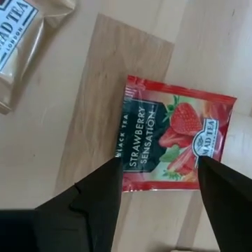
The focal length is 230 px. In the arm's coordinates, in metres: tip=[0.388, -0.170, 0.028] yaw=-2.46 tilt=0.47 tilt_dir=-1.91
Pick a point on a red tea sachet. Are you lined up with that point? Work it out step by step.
Red tea sachet: pixel (176, 142)
Going straight down, the gripper lands at: (141, 156)
Gap right in the picture: about 0.023 m
Gap up in the picture: about 0.007 m
Picture right, in the arm's axes = (cos(yaw), sin(yaw)) = (cos(-2.46), sin(-2.46)) = (-0.777, -0.630)
Picture up, in the arm's axes = (-sin(yaw), cos(yaw)) = (0.630, -0.777)
Move = gap right * picture right + gap up * picture up = 0.023 * (-0.777, -0.630) + 0.007 * (0.630, -0.777) = (-0.013, -0.020) m
Goal = tip + move = (0.388, -0.170) + (-0.013, -0.020) = (0.375, -0.190) m
Distance to move = sqrt((-0.013)^2 + (-0.020)^2) = 0.024 m
Lined up (within 0.02 m)? 0.024 >= 0.02, so no
